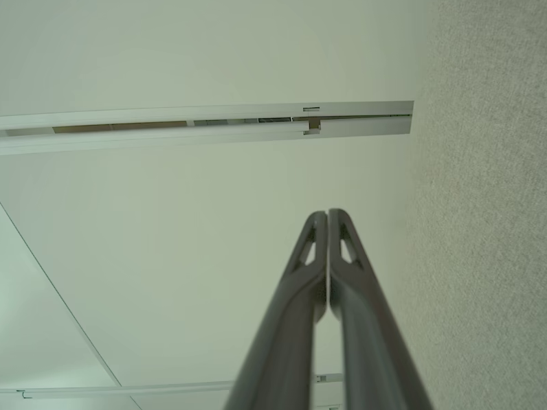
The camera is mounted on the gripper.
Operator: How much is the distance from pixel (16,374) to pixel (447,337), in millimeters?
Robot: approx. 1587mm
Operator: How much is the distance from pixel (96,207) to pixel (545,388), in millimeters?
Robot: approx. 908mm
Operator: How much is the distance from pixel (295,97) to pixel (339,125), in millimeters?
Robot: approx. 111mm
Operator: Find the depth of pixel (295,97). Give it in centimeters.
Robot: approx. 68.9cm
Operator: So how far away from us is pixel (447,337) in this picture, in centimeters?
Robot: approx. 29.5cm
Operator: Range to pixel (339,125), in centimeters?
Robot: approx. 71.6cm
